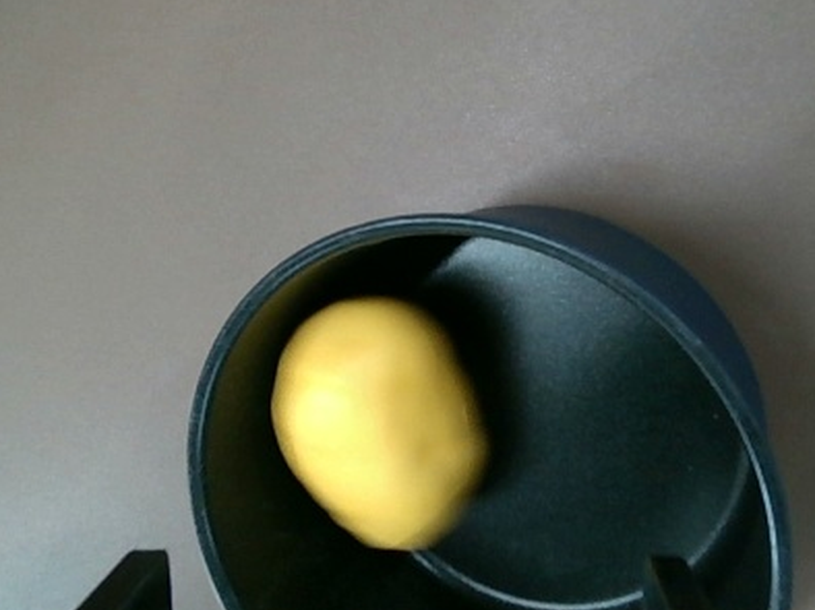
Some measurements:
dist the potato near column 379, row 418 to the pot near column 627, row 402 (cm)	8
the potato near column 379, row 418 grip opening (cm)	6
